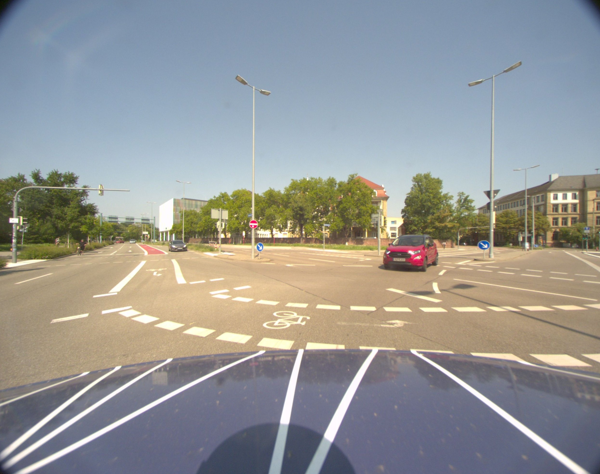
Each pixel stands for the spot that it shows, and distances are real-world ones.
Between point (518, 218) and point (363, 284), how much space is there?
327 feet

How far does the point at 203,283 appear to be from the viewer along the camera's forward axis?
27.2 feet

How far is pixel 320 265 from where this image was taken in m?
13.3

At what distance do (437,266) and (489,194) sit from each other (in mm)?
6764

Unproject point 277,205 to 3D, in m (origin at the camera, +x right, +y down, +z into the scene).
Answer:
(-6.72, -9.50, 65.38)

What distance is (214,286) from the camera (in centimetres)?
765

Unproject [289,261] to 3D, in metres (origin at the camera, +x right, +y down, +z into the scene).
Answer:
(-0.69, 1.71, 15.19)

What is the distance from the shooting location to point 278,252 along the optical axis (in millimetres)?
24148

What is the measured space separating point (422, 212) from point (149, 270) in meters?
72.1

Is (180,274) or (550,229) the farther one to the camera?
(550,229)

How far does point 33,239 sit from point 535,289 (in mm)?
72954

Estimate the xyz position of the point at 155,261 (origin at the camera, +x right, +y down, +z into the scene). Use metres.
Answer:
(-11.13, 1.87, 16.94)

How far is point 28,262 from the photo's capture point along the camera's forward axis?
52.6 ft

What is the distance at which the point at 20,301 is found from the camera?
247 inches

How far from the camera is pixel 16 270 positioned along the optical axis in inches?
501

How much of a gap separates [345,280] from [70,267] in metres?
17.2

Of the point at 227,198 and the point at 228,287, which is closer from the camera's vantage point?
the point at 228,287

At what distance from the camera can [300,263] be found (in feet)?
45.6

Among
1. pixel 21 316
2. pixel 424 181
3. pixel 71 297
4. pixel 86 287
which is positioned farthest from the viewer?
pixel 424 181

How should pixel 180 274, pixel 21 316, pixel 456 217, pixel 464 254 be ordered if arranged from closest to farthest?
pixel 21 316 → pixel 180 274 → pixel 464 254 → pixel 456 217

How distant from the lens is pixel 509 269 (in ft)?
35.5

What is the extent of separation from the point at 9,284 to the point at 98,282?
340 centimetres

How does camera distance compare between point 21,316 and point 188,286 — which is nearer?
point 21,316
